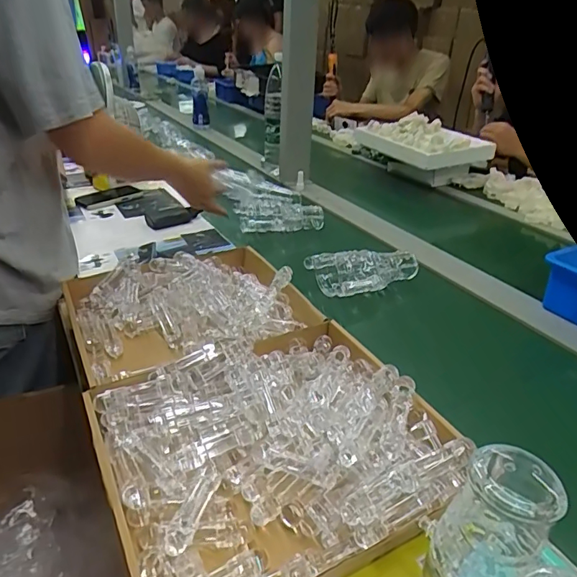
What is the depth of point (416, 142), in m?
1.417
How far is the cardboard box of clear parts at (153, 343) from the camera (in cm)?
69.6
